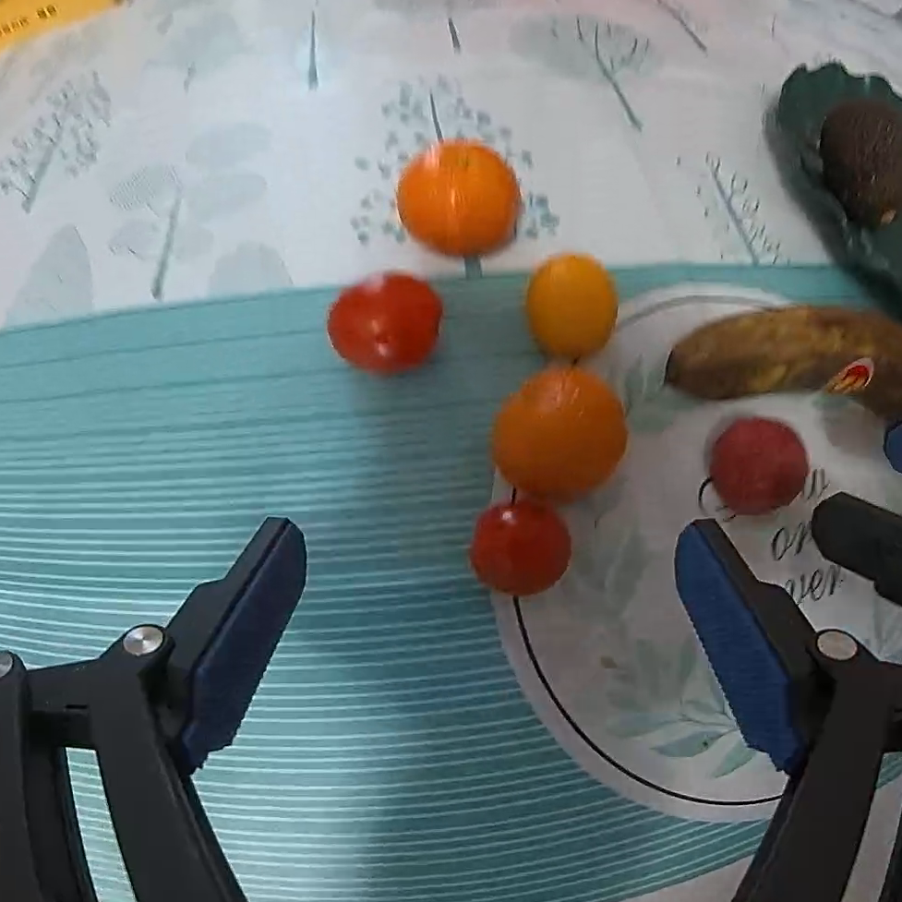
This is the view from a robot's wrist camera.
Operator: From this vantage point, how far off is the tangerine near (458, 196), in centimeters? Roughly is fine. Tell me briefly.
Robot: The distance between the lens and the tangerine near (458, 196) is 19 centimeters.
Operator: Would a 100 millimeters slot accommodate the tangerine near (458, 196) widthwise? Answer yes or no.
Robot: Yes.
